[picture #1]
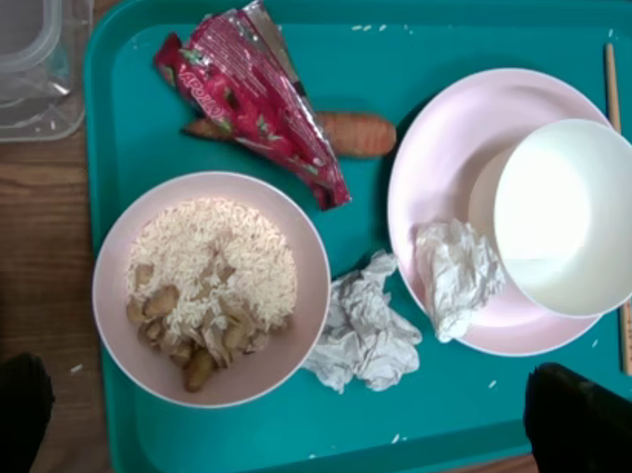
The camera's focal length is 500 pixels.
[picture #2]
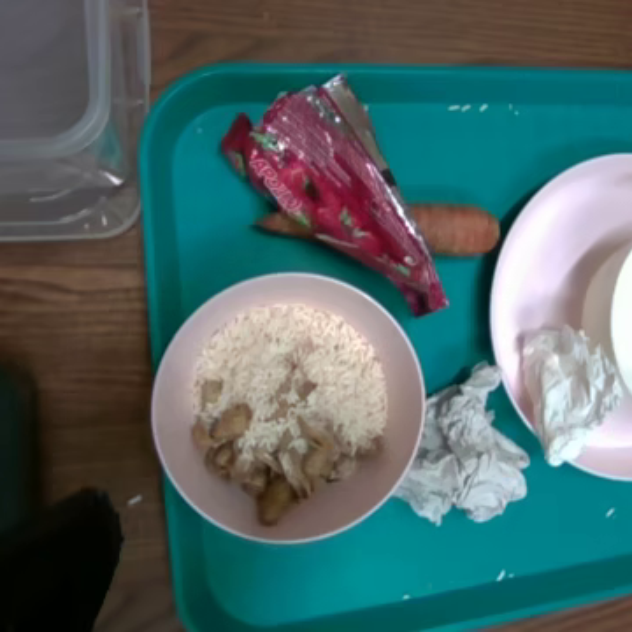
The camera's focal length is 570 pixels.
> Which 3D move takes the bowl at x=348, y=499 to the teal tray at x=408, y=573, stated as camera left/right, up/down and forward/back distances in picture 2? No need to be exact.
right by 3 centimeters / down by 5 centimeters / forward by 4 centimeters
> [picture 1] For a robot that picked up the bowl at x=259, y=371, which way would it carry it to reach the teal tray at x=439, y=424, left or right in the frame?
right
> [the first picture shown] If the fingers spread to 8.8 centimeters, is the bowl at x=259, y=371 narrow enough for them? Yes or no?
no
